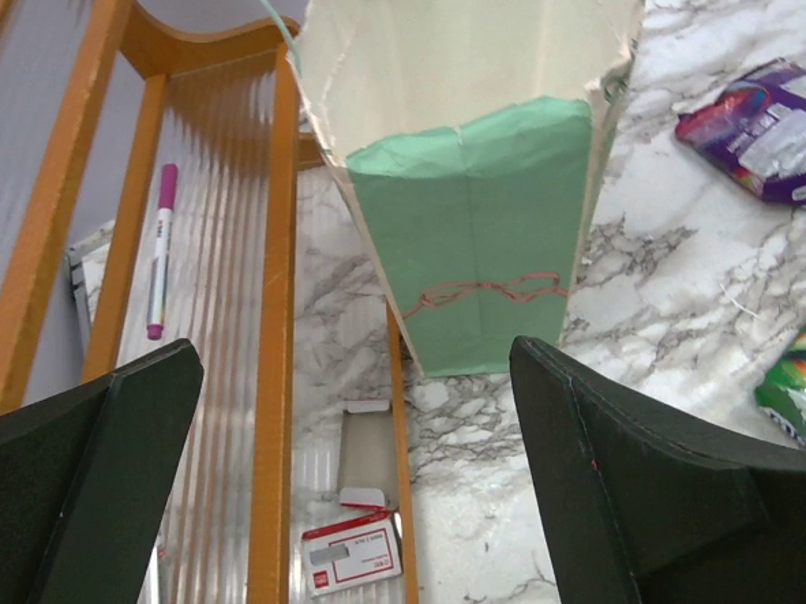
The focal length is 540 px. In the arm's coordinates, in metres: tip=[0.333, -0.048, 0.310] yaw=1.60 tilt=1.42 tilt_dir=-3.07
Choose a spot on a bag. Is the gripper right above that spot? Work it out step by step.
Bag: at (464, 72)
Going straight down, the gripper lands at: (474, 504)
Offset right in the picture ≈ 0.037 m
Offset up in the picture ≈ 0.285 m
Picture right, in the arm's axes = (cos(yaw), sin(yaw)) = (cos(1.60), sin(1.60)) = (-0.029, 1.000)
Picture up, in the arm's axes = (-sin(yaw), cos(yaw)) = (-1.000, -0.029)
Move = offset right × picture right + offset up × picture up = 0.037 × (-0.029, 1.000) + 0.285 × (-1.000, -0.029) = (-0.286, 0.029) m
Goal = tip + move = (0.333, -0.048) + (-0.286, 0.029) = (0.047, -0.019) m
Length of the move = √((-0.286)² + 0.029²) = 0.287 m
Lined up (within 0.02 m)? 0.287 ≥ 0.02, so no
